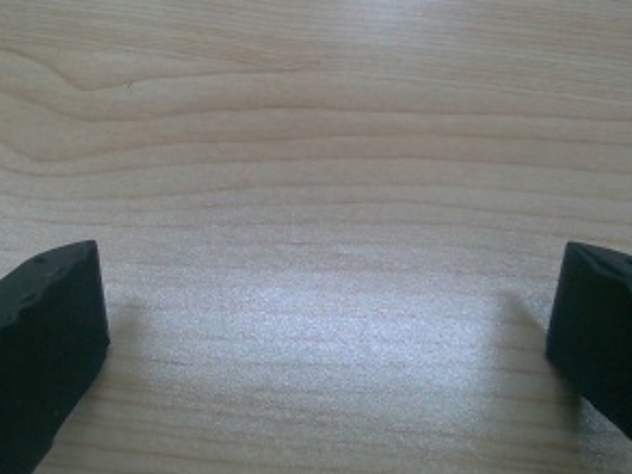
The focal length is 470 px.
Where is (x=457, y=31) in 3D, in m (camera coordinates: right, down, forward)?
(0.043, -0.063, 0.146)

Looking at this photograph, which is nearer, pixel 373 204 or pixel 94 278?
pixel 94 278

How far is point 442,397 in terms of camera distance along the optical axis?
4.12 inches

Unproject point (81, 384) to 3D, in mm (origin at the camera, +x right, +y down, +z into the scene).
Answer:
(-40, 25, 77)

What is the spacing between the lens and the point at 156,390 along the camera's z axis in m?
0.10

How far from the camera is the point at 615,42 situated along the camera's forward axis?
0.487 ft

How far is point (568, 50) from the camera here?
0.478ft

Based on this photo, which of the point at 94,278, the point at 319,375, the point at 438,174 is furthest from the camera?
the point at 438,174

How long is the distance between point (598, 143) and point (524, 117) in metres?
0.02

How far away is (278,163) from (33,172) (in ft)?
0.21

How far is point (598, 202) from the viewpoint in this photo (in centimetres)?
12.6

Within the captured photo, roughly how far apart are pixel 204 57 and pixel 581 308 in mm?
115

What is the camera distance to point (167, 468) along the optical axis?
95mm

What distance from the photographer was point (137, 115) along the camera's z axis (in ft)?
0.42

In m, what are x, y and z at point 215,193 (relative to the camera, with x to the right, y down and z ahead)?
(-0.026, -0.011, 0.120)

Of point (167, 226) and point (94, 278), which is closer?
point (94, 278)

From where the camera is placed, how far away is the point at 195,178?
0.397 feet

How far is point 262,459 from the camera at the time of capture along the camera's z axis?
9.7 centimetres

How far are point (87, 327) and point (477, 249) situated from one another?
0.09 meters

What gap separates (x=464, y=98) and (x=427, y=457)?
95 millimetres

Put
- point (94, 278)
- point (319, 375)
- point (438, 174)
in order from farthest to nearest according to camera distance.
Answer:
point (438, 174), point (319, 375), point (94, 278)
